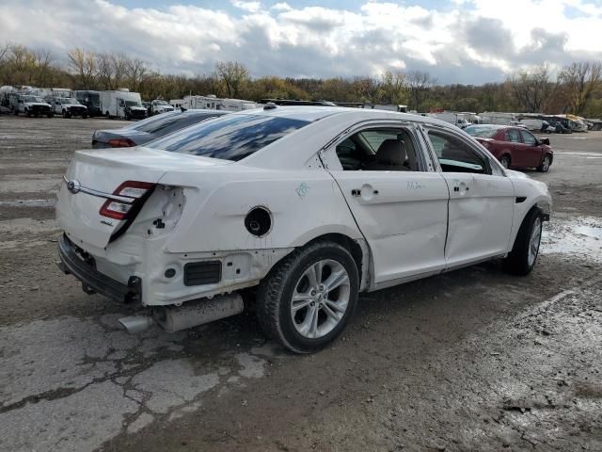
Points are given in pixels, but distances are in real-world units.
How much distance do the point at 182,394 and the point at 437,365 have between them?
1.75m

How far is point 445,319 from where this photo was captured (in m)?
4.34

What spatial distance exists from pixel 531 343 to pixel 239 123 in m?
2.92

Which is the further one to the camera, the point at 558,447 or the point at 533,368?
the point at 533,368

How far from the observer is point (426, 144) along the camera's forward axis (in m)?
4.32

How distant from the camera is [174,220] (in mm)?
2840

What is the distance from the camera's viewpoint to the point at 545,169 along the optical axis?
18.2 metres

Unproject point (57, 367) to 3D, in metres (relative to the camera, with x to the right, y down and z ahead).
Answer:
(-1.56, 0.91, 3.23)

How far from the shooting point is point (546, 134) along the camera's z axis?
60812 millimetres

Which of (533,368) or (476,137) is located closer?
(533,368)

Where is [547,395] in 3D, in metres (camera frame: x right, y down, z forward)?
(1.59, 1.09, 3.25)

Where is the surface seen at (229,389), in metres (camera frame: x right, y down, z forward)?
(-0.43, 1.00, 3.09)

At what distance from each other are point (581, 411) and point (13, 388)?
3434 millimetres

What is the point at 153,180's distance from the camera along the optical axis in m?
2.85

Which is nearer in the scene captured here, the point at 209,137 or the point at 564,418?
the point at 564,418

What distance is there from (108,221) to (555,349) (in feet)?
11.1

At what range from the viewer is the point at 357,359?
3557mm

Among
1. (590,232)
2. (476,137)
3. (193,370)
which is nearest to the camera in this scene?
(193,370)

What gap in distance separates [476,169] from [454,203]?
859 mm

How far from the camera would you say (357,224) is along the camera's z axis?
359 cm

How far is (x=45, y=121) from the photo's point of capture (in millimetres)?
39594

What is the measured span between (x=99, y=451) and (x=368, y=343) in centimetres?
202

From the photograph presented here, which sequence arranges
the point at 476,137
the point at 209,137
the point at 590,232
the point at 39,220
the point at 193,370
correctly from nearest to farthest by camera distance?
the point at 193,370 → the point at 209,137 → the point at 39,220 → the point at 590,232 → the point at 476,137
